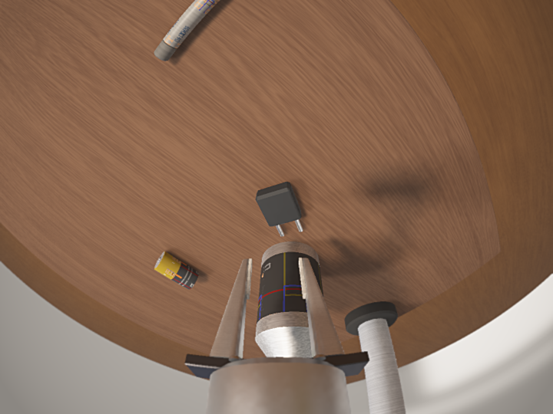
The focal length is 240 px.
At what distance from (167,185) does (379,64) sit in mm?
209

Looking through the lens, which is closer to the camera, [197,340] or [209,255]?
[209,255]

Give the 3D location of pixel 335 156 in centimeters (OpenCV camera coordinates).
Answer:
(4.8, -4.1, 18.9)

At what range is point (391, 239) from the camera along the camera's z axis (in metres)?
0.245

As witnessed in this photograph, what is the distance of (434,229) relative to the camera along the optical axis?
0.236 m

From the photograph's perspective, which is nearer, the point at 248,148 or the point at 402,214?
the point at 248,148

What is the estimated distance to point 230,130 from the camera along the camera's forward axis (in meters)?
0.178

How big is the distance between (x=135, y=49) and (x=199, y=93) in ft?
0.225

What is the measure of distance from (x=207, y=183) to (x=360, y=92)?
150 millimetres

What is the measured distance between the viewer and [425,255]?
26.2cm

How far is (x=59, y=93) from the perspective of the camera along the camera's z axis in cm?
14.5

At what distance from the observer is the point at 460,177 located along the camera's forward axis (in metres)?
0.194

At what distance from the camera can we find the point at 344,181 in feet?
0.666

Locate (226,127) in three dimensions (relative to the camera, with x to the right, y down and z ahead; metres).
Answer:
(-0.039, -0.062, 0.177)

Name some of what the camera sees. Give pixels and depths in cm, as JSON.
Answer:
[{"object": "charger", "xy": [279, 205], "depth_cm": 20.2}, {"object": "battery", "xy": [177, 271], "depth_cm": 25.4}, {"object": "bottle", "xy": [284, 301], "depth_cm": 18.9}]

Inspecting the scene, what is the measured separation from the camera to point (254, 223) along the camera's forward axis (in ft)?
0.767

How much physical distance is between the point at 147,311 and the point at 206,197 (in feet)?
1.031
